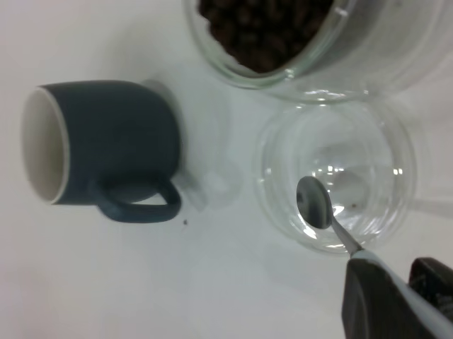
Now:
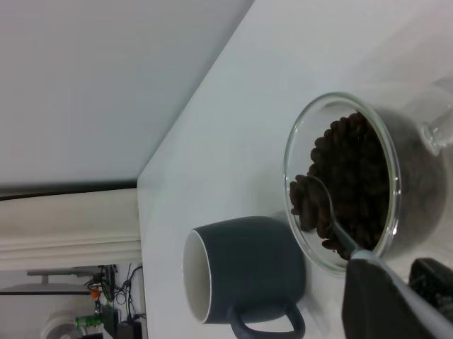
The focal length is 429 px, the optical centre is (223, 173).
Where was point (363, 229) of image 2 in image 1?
[292, 36]
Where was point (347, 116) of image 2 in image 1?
out of view
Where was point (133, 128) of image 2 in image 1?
out of view
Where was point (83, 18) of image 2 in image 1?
out of view
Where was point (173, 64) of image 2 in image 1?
out of view
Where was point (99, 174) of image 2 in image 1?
out of view
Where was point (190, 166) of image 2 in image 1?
[21, 43]
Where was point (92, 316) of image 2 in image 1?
out of view
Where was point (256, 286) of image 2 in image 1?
[126, 157]
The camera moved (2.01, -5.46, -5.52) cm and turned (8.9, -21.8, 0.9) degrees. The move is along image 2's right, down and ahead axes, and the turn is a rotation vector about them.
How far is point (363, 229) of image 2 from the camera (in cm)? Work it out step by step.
Match in image 1: (292, 36)
Lens distortion: small
With the camera's turn undone = (292, 36) rotated by (-8.9, 21.8, -0.9) degrees = (471, 90)
Disparity in y = 90 - 229 = -139 px
Pixels from centre = 90 - 173 = -83 px
Depth = (focal length · move down - pixels from centre · move ahead) / disparity = (429 · (-5.46) - (-83) · (-5.52)) / (-139) = (-2342.34 - 458.16) / (-139) = -2800.5 / (-139) = 20.1 cm
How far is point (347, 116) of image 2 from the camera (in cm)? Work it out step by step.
Match in image 1: out of view, so can't triangulate
Depth by eye ≈ 22.0 cm
